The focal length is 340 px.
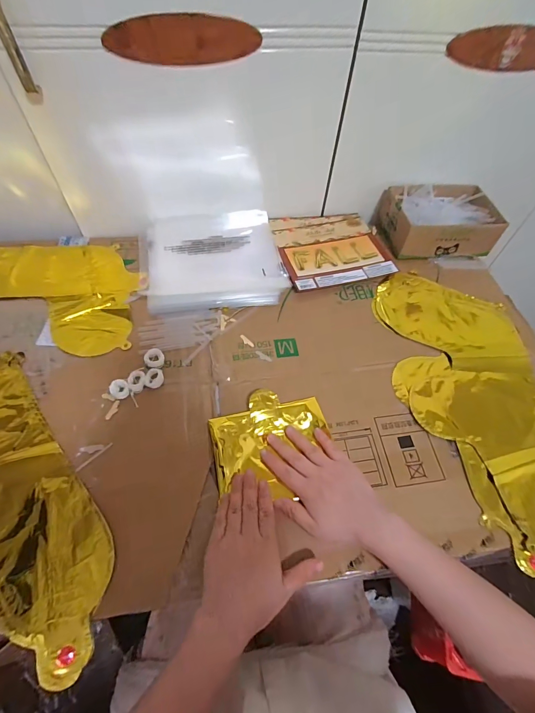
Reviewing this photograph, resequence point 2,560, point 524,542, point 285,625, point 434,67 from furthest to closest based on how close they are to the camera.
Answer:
point 434,67 → point 285,625 → point 524,542 → point 2,560

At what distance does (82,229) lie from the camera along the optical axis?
626 millimetres

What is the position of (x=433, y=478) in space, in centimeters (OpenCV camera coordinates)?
(20.6, 15.2, 42.6)

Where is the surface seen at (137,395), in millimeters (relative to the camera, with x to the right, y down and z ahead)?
(-172, 51, 455)

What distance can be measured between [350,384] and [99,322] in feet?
1.26

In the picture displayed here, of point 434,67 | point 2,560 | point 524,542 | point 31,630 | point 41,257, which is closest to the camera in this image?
point 31,630

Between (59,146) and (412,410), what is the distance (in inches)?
25.56

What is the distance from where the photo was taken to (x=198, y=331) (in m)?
0.52

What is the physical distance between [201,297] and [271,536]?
1.165 feet

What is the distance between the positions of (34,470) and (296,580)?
316mm

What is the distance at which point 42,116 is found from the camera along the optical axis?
19.13 inches

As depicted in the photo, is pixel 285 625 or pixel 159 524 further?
pixel 285 625

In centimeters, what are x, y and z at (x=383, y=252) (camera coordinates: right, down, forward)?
(21.2, -19.0, 62.9)

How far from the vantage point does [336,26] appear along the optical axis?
474 millimetres

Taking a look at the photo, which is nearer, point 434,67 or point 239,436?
point 239,436

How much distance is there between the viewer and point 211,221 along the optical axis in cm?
62.3

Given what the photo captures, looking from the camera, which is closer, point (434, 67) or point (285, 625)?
point (285, 625)

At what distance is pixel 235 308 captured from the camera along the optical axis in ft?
1.81

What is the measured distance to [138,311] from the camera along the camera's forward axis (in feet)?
1.74

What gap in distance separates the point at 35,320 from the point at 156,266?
0.647 ft

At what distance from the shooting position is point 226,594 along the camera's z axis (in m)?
0.32

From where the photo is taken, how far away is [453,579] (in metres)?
0.33

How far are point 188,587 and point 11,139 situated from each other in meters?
0.66
